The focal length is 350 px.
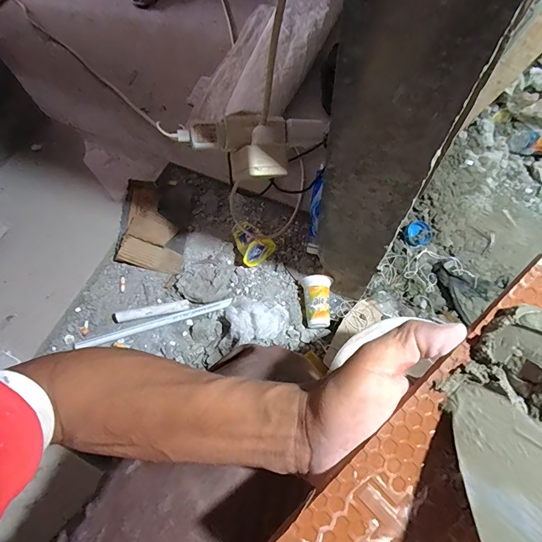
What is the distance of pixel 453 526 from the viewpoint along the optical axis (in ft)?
0.689

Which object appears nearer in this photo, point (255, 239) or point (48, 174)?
point (255, 239)

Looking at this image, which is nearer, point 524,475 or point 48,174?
point 524,475

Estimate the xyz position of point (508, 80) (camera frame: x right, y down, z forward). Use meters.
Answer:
(0.520, -0.418, 0.763)

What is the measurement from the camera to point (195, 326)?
711mm

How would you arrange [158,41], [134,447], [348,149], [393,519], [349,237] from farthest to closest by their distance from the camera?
[158,41], [349,237], [348,149], [134,447], [393,519]

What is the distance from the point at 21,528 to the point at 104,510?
0.434 meters

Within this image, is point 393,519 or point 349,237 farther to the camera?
point 349,237

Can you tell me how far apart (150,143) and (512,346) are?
0.870 metres

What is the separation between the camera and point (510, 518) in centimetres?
17.1

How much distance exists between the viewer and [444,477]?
0.689 ft

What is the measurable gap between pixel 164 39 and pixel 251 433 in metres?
1.273

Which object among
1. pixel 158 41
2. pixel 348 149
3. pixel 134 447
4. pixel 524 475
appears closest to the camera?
pixel 524 475

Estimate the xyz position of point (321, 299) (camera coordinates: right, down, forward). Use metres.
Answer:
(0.098, 0.055, 0.683)

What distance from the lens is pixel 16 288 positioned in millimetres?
769

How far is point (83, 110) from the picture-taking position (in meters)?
0.984

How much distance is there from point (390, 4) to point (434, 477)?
321mm

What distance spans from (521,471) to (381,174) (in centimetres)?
30.6

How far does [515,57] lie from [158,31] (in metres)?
1.017

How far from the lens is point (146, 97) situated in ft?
3.105

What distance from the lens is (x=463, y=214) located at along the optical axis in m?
0.848

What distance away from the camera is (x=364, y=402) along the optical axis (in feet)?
0.657

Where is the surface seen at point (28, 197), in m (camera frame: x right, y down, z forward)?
(-0.638, -0.193, 0.917)
